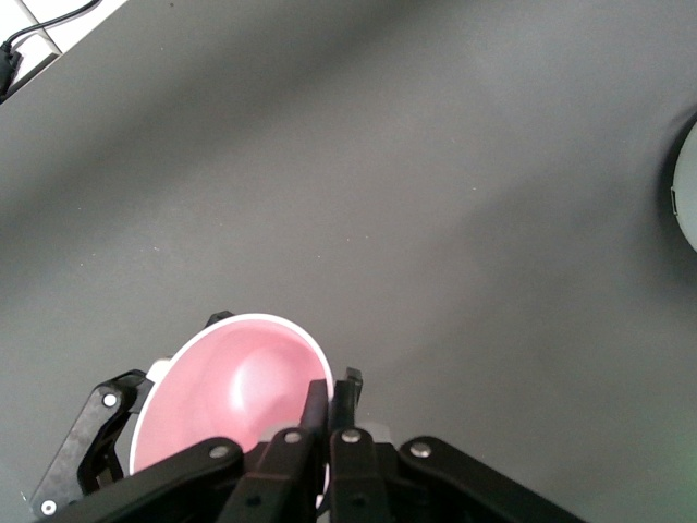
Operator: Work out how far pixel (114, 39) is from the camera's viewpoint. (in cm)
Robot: 49.2 cm
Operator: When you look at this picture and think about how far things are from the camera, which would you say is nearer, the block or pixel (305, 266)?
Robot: not in the image
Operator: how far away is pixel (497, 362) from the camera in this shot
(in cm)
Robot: 55.1 cm
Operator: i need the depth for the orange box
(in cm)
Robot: no orange box in view
